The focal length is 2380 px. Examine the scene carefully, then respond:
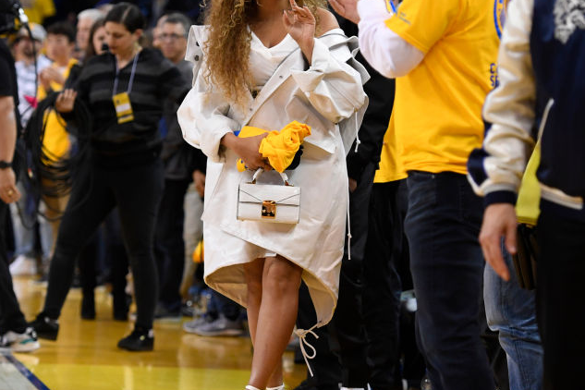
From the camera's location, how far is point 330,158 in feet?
29.1

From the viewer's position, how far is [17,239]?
72.4 feet

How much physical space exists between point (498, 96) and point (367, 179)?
449 centimetres

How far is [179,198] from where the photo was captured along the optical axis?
1625 centimetres

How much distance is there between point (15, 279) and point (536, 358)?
12.7 metres

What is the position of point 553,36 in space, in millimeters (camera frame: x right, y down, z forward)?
(591, -359, 5385)

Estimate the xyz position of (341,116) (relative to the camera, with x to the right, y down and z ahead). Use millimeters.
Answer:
(182, -290, 8818)

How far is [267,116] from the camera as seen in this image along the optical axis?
29.3 ft

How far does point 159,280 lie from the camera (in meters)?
17.0

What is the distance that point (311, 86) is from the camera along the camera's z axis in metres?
8.65

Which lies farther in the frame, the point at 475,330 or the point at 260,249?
the point at 260,249

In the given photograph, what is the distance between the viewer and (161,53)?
1430 cm

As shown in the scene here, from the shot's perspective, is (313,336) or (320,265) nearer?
(320,265)

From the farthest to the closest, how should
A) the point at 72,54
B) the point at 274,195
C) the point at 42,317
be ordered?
the point at 72,54, the point at 42,317, the point at 274,195

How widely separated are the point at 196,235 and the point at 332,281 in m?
7.29

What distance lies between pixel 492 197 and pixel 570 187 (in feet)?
1.04

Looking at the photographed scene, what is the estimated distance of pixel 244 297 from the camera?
939cm

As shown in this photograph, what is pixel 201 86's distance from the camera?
9.12 metres

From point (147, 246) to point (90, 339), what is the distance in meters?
0.94

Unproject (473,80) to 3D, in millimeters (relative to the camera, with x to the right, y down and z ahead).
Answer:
(512, -322, 6709)

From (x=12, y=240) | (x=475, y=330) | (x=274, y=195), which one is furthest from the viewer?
(x=12, y=240)

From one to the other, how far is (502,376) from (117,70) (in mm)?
5584

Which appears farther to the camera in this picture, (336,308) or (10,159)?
(10,159)
